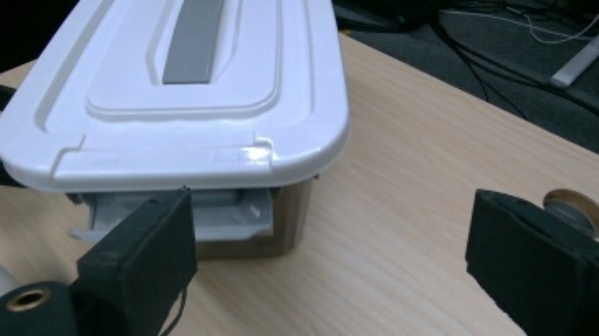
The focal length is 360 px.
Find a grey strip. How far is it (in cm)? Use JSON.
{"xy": [192, 42], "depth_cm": 22.0}
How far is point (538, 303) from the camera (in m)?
0.072
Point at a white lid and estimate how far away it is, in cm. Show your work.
Location: (103, 129)
Opposite edges: (19, 88), (345, 88)
Apparent size = 345 − 19 = 326 px
True size ≈ 18.0 cm
Distance = focal length × true size ÷ apparent size = 360 × 18.0 ÷ 326 = 19.9 cm
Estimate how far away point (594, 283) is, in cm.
6.2
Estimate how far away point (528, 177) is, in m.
0.319
